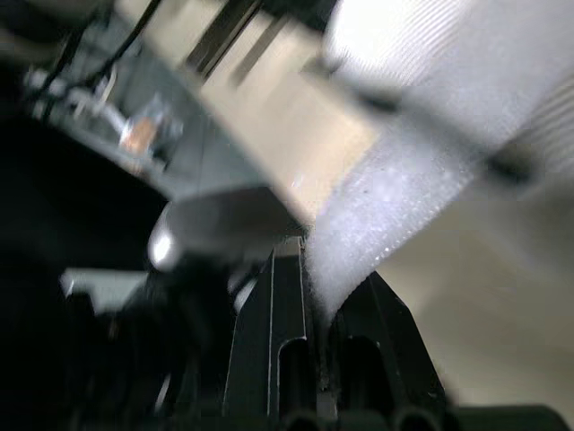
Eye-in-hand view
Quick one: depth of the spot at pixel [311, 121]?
0.176 meters
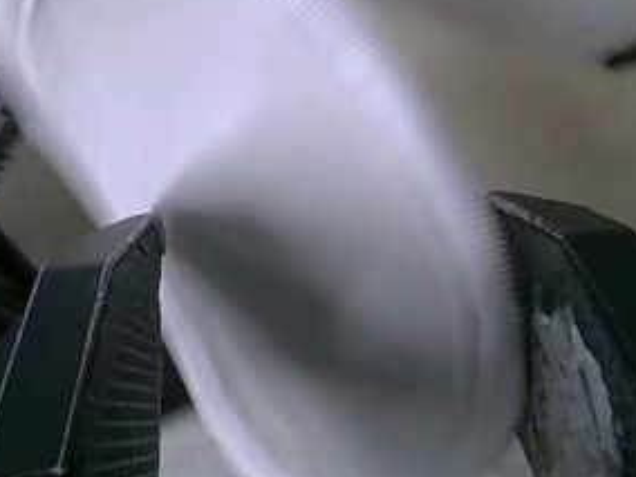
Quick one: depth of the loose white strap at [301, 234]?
0.093 meters
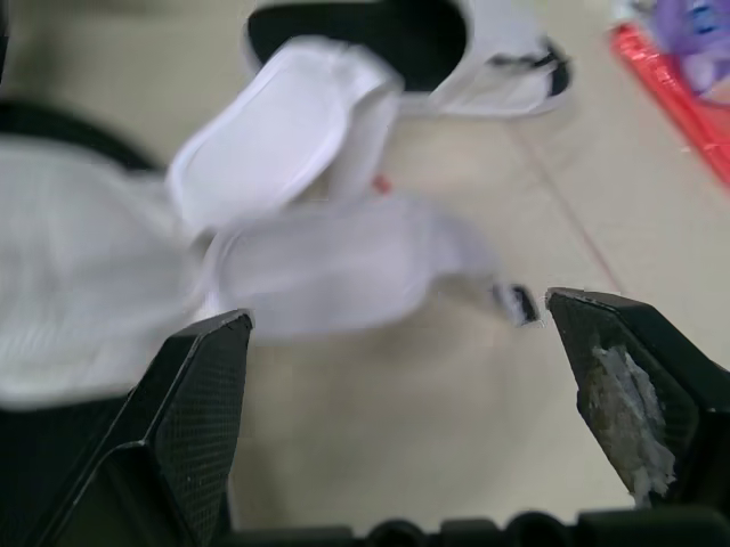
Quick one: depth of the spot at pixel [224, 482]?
0.080 meters
